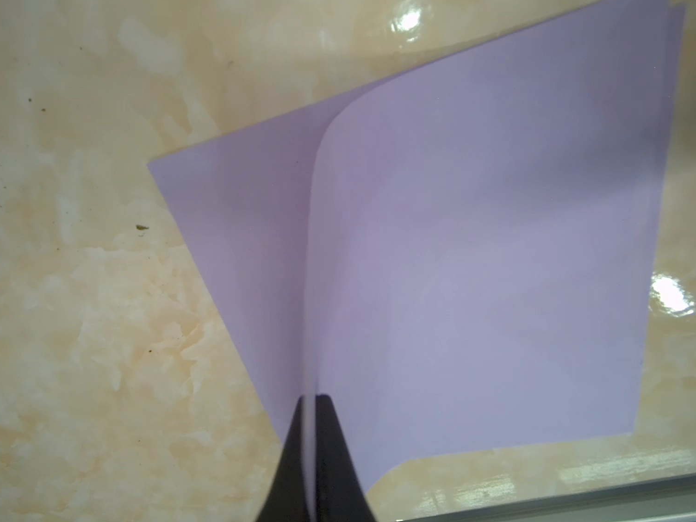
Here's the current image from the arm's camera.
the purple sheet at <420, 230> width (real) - 20.1 centimetres
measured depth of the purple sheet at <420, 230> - 13.4 centimetres
